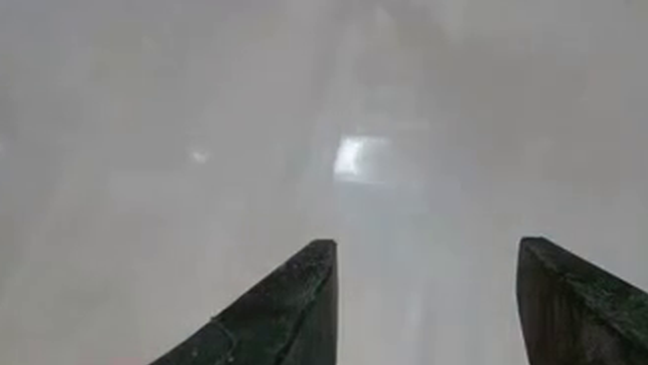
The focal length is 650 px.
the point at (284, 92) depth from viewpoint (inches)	12.3
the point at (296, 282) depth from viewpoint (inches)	3.5
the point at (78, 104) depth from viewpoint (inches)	12.4
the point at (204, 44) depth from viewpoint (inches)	13.0
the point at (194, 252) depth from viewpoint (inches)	10.7
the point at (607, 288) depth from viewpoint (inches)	3.3
